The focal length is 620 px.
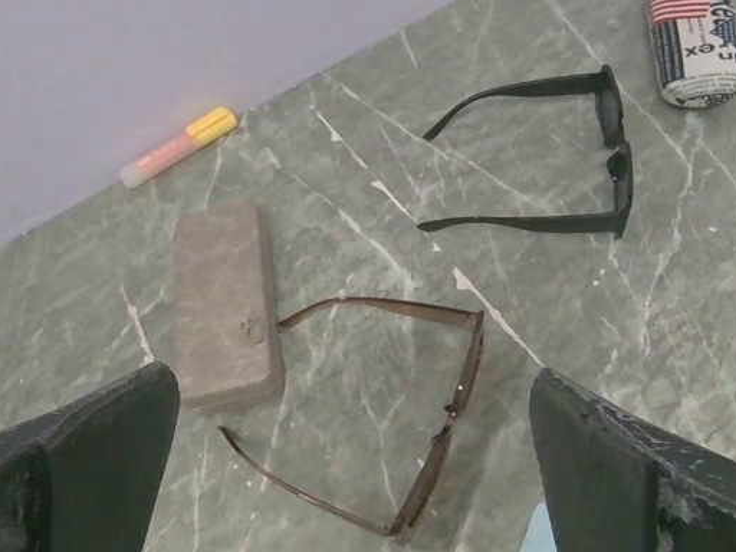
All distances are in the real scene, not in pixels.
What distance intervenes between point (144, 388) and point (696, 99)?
496mm

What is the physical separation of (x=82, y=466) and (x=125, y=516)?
0.023 meters

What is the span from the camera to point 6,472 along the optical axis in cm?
8.2

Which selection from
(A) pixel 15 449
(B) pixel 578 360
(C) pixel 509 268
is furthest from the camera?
(C) pixel 509 268

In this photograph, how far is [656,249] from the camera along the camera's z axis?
1.424ft

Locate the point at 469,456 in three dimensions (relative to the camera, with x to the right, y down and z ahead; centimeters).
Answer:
(6.2, 11.1, 37.6)

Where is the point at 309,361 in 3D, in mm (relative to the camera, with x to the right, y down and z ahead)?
(-41, 60, 435)

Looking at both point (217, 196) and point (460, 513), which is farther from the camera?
point (217, 196)

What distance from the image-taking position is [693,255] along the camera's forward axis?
16.74 inches

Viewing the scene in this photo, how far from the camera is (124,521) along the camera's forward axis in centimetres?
11.7

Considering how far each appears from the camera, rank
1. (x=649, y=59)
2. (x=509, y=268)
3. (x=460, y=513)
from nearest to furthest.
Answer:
1. (x=460, y=513)
2. (x=509, y=268)
3. (x=649, y=59)

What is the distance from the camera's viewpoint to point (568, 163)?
1.619 feet

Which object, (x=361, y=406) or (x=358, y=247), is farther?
(x=358, y=247)

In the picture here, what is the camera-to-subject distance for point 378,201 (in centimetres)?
50.7

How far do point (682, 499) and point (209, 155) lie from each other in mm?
555

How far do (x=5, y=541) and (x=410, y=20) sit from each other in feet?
2.083

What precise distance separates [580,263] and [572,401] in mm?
343

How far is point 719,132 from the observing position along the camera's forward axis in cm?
48.2

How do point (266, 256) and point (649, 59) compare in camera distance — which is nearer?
point (266, 256)

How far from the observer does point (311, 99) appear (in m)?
0.596

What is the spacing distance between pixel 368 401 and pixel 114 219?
0.301 meters

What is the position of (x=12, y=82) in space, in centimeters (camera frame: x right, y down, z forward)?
(-27.5, -14.9, 48.5)

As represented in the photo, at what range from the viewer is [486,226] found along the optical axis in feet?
1.552
